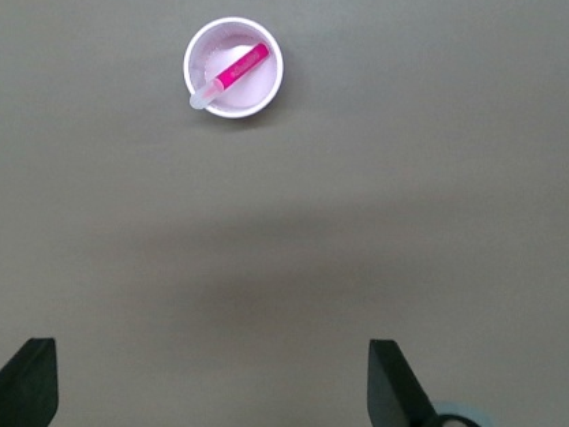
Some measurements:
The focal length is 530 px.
Q: lateral offset of the marker at [242, 70] from the gripper fingers? In cm, please.
A: right 0.4 cm
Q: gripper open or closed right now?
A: It's open, with a wide gap between the two dark fingers.
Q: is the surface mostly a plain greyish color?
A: Yes, plain grey
Q: In order to align with the cup at [265, 93], should the arm translate left or right?
A: right
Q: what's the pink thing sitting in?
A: A round white container
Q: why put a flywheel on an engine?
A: It stores rotational energy to smooth out the speed between power strokes.
